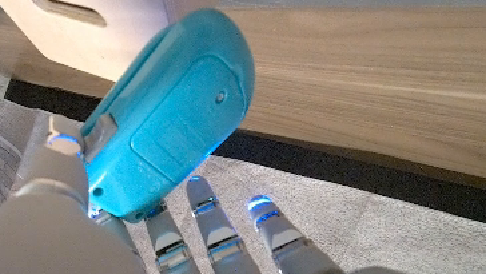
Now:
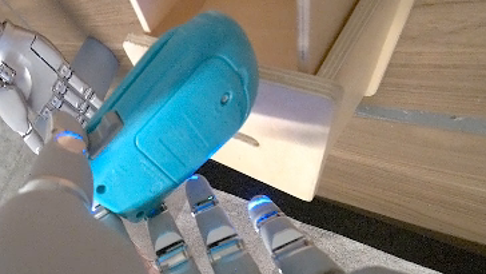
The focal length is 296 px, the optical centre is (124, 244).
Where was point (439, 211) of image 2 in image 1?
[328, 119]
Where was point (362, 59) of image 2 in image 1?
out of view
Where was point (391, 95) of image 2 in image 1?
out of view
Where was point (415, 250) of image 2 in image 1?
[313, 166]
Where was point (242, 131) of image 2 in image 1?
[78, 2]
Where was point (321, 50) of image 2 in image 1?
out of view
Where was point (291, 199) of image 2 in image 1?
hidden
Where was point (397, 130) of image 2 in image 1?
[275, 20]
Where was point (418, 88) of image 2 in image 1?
out of view
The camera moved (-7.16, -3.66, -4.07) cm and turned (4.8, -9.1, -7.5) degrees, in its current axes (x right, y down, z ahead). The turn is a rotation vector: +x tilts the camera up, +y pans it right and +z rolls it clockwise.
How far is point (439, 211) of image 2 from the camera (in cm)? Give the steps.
In image 1: (328, 119)
Lens distortion: small, but non-square pixels can throw off triangulation
Estimated depth ≈ 36.4 cm
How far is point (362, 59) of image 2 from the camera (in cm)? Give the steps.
In image 1: out of view, so can't triangulate
Estimated depth ≈ 18.6 cm
